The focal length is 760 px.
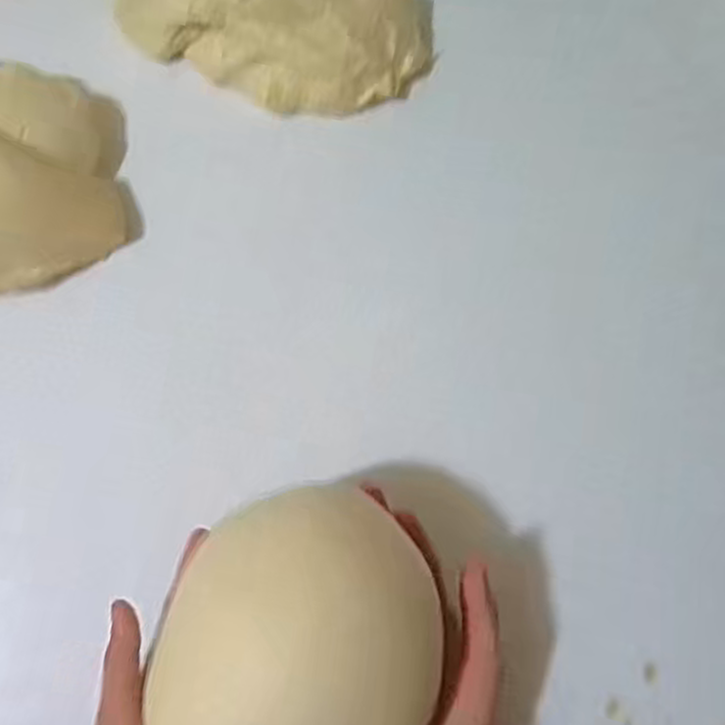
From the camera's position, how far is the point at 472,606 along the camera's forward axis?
0.448 metres

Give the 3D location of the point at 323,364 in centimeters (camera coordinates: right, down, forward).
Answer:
(-4.6, -0.6, 81.6)

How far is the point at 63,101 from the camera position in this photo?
52.2 centimetres

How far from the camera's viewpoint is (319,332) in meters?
0.809

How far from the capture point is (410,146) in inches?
30.05

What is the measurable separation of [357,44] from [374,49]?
0.015 metres

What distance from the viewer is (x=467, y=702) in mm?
439

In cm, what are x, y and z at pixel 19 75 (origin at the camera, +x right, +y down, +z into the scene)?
(-25.5, -21.4, 51.7)

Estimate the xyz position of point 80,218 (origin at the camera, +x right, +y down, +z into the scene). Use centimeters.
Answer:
(-20.1, -10.4, 51.4)

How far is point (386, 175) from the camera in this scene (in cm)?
77.5

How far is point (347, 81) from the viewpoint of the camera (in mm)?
556

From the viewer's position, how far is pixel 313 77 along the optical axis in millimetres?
553

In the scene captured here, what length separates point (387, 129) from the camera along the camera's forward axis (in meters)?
0.759
